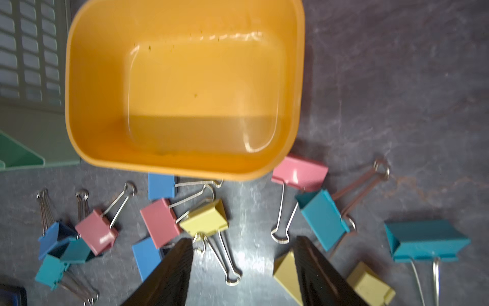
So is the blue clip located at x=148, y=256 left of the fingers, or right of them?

left

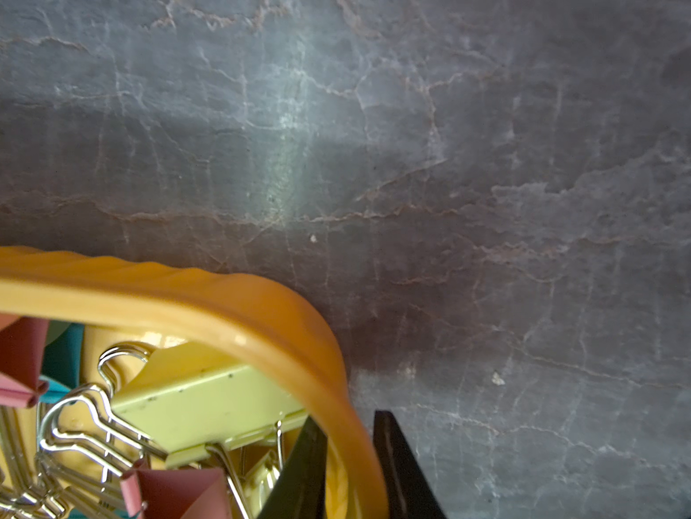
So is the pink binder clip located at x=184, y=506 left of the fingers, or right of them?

left

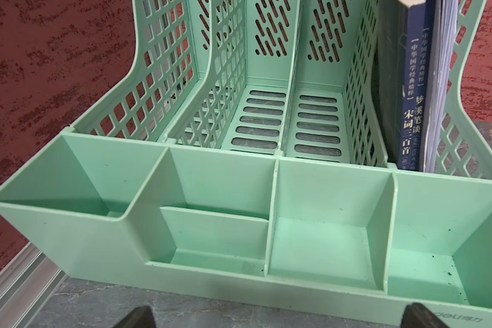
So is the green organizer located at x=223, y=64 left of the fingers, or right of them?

left

